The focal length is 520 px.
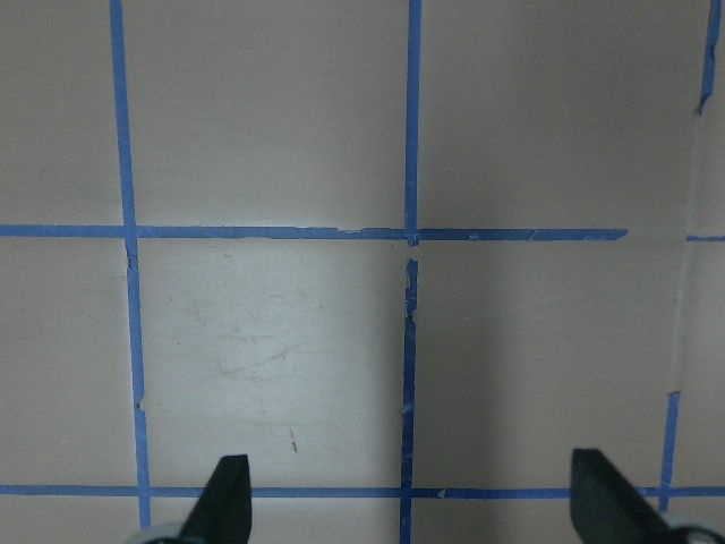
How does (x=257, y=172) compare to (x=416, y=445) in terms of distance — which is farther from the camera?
(x=416, y=445)

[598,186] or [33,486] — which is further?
[33,486]

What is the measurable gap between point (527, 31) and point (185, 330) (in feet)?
1.264

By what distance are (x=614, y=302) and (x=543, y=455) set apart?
155mm

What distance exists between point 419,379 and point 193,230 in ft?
0.780

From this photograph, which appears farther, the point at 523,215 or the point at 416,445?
the point at 416,445

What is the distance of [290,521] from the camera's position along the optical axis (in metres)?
0.491

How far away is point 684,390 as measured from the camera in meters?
0.477

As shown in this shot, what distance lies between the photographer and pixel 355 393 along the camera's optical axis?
0.473 m

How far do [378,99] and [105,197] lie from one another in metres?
0.245

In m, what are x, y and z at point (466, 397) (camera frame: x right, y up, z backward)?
(0.089, -0.114, -0.475)

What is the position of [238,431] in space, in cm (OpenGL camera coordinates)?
(-11.8, -14.6, -47.7)

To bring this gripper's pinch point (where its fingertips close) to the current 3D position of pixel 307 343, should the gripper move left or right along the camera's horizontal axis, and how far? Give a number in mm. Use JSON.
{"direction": "left", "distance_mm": 65}

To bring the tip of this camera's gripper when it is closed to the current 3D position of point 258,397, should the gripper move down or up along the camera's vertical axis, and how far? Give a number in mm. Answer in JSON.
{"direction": "down", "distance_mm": 55}

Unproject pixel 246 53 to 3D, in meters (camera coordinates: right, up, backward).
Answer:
(-0.099, 0.178, -0.429)

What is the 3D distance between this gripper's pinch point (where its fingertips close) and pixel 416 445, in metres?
0.338

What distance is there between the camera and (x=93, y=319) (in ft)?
1.510

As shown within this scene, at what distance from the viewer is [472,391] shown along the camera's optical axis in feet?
1.556

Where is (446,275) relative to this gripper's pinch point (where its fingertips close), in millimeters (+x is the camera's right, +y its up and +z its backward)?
(58, 54, -298)

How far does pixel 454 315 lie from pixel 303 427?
0.171m

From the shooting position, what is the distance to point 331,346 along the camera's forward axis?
466 millimetres

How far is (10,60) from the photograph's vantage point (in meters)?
0.427

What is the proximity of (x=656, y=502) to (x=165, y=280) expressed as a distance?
19.55 inches

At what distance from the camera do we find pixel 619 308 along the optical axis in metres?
0.465

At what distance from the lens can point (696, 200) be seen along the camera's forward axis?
45.1 cm
